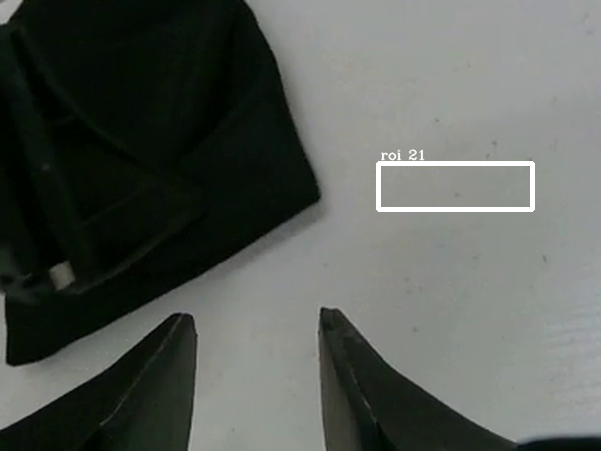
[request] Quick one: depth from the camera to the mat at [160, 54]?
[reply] Somewhere near 400 mm.
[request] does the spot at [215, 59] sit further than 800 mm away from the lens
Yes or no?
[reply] No
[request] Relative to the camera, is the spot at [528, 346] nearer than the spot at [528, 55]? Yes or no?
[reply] Yes
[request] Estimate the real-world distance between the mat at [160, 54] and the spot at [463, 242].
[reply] approx 224 mm
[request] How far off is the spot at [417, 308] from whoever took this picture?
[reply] Depth: 283 mm.
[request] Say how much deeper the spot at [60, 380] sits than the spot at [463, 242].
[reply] 90 mm.
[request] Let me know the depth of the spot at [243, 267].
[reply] Maybe 334 mm.
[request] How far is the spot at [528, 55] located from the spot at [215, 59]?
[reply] 168 mm
